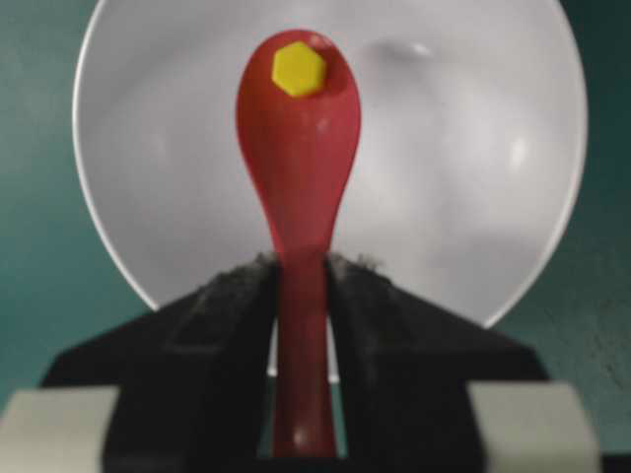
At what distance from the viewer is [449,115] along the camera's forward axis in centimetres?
23.4

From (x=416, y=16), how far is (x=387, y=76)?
0.02 metres

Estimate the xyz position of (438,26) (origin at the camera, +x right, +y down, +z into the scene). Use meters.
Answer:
(0.044, -0.076, 0.221)

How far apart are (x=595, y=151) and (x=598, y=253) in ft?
0.13

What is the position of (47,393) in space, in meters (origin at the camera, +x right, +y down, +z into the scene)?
(-0.032, 0.018, 0.079)

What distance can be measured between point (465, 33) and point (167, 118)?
0.357 feet

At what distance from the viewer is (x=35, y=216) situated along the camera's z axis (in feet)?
0.96

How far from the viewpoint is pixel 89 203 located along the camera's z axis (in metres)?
0.21

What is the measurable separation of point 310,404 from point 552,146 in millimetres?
108

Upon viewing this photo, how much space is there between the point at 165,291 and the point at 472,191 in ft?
0.38

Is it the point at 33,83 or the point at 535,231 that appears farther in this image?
the point at 33,83

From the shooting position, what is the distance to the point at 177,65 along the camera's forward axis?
0.737 feet

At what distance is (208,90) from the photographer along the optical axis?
237 mm

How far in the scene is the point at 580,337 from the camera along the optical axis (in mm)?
258

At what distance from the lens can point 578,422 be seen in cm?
7.4

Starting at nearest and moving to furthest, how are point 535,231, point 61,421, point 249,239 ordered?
1. point 61,421
2. point 535,231
3. point 249,239

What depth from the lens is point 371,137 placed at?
24.8cm

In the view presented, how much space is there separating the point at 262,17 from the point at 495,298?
0.13m

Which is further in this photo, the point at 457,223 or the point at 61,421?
the point at 457,223

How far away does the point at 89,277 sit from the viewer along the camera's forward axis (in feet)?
0.97

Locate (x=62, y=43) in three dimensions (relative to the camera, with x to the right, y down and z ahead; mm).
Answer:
(-106, -87, 274)

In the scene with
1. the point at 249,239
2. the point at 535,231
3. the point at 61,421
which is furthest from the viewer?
the point at 249,239

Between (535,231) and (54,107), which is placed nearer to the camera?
(535,231)
